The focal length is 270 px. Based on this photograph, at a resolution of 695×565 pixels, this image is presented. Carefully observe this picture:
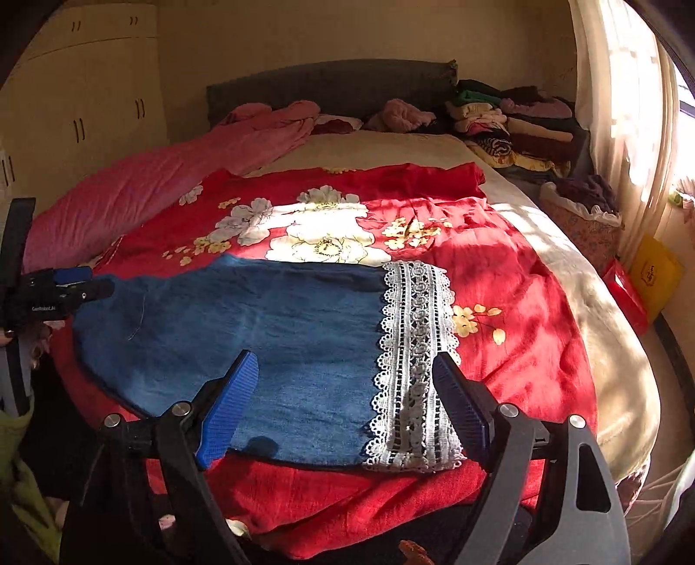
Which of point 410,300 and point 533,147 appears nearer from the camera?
point 410,300

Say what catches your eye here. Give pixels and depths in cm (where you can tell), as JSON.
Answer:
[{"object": "openwork lace hem", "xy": [413, 360]}, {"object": "pants", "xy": [269, 330], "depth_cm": 25.3}]

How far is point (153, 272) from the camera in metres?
0.369

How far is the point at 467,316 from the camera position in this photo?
258 millimetres

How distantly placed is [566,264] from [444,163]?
0.664 meters

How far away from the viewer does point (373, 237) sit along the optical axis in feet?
1.333

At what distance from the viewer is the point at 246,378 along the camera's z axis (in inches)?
4.11

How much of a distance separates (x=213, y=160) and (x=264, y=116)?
2.570ft

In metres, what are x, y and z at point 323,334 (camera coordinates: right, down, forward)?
(-0.020, 0.045, 0.245)

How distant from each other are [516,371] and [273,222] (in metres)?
0.416

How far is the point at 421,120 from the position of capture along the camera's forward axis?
1.435 metres

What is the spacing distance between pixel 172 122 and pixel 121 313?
119.98 inches

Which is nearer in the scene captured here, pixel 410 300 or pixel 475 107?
pixel 410 300

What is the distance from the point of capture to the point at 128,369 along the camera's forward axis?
219 mm

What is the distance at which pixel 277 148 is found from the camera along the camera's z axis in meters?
1.039

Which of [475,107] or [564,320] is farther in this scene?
[475,107]

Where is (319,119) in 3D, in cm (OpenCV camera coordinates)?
(-18.0, -118.3, 162.6)

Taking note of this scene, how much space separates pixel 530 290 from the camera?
262 mm
